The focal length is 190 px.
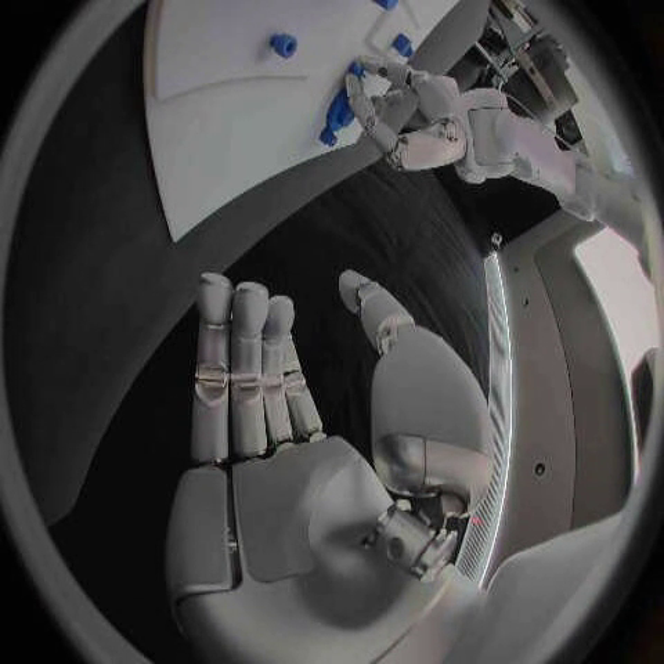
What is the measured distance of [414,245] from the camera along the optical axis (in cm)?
95.7

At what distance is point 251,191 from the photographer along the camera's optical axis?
0.656 ft

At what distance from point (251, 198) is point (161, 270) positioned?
131mm

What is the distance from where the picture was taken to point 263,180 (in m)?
0.203

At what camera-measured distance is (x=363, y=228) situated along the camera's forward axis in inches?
32.02

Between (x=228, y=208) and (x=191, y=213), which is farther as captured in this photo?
(x=228, y=208)

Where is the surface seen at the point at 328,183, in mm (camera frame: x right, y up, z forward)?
(9, 276, 381)

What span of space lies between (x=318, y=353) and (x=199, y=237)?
17.60 inches

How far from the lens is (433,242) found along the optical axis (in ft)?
3.442

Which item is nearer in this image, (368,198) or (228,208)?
(228,208)

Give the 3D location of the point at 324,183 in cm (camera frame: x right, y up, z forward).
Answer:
(-0.1, 26.3, 36.3)

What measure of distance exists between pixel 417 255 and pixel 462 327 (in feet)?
1.904

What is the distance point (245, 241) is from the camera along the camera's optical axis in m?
0.266

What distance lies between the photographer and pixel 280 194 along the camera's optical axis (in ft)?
0.851

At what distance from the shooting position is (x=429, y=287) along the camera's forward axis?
977 mm

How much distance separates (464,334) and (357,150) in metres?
1.241

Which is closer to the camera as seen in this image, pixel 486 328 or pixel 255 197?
pixel 255 197
